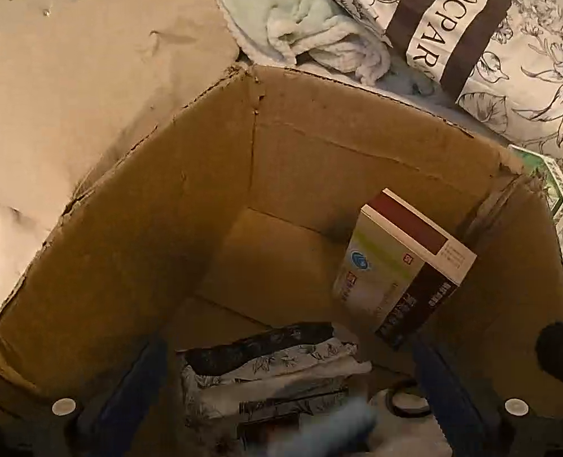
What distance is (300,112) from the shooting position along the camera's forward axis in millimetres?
235

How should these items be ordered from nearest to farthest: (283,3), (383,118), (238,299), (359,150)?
(383,118) < (359,150) < (238,299) < (283,3)

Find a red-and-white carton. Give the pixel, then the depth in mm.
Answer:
(401, 265), 193 mm

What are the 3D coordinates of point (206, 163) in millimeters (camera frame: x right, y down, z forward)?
(-48, -42, 218)

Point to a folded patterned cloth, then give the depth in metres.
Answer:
[269,363], 0.194 metres

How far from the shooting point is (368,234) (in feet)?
0.662

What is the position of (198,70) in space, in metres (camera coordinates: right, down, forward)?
(-0.111, -0.210, 0.419)

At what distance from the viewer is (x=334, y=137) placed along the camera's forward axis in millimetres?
238

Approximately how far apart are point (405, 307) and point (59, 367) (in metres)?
0.200

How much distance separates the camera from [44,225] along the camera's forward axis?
225mm

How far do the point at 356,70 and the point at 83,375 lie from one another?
1.860 ft

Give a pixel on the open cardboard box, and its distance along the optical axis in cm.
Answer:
(156, 217), 18.4 cm

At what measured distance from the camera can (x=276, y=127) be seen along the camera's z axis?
250 millimetres

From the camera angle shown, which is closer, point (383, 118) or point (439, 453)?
point (439, 453)

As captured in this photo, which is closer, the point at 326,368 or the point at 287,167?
the point at 326,368

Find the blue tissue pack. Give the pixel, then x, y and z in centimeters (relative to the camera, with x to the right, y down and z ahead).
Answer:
(311, 445), at (1.7, 12.4, 17.1)

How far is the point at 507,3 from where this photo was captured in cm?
35.0

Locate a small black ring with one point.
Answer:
[407, 406]

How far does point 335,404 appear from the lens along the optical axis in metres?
0.190

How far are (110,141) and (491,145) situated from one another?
286mm

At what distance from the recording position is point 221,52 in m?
0.466

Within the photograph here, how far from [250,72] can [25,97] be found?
0.829 feet
